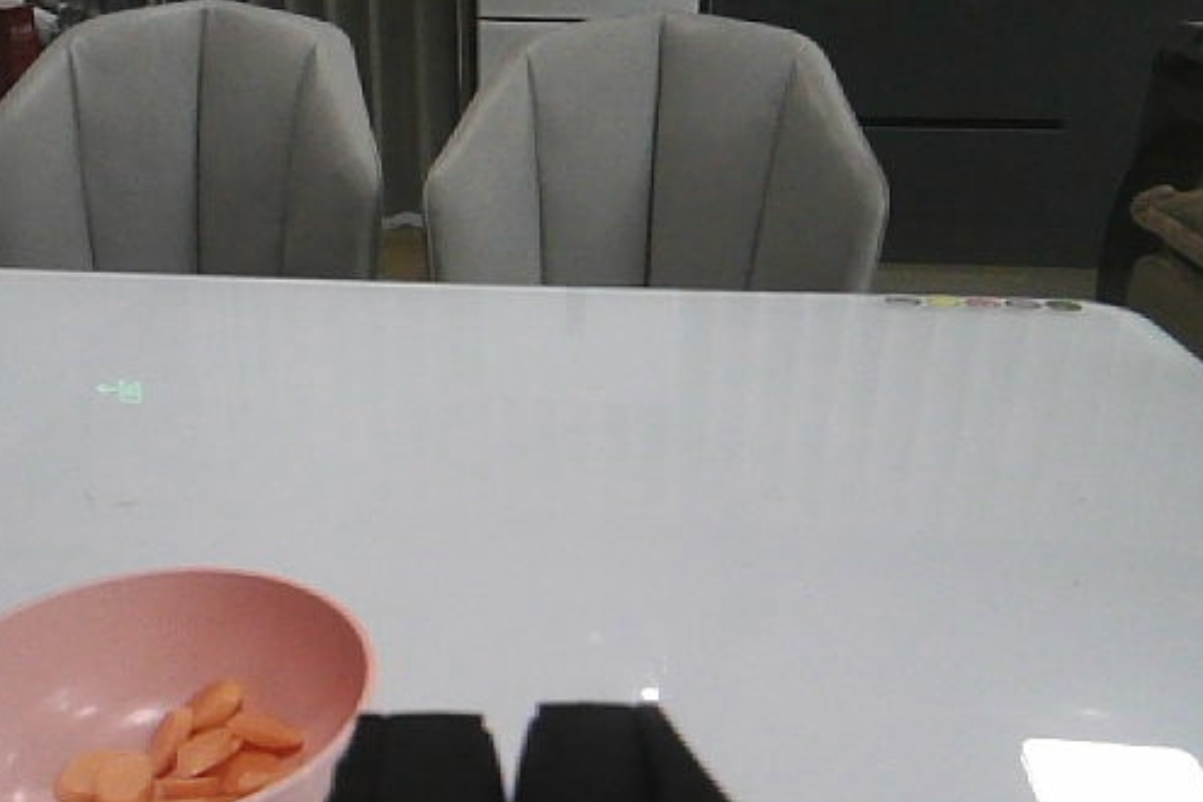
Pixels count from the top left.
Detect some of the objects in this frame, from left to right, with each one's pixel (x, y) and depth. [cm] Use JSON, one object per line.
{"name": "orange carrot slice", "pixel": [171, 786], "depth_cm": 36.8}
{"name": "orange carrot slice", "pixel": [176, 727], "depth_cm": 39.0}
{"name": "orange carrot slice", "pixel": [207, 749], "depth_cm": 38.1}
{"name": "orange carrot slice", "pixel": [212, 706], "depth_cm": 39.5}
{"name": "orange carrot slice", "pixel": [246, 771], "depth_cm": 37.5}
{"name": "orange carrot slice", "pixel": [263, 730], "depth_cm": 38.8}
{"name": "gray upholstered chair", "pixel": [681, 151], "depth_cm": 116.5}

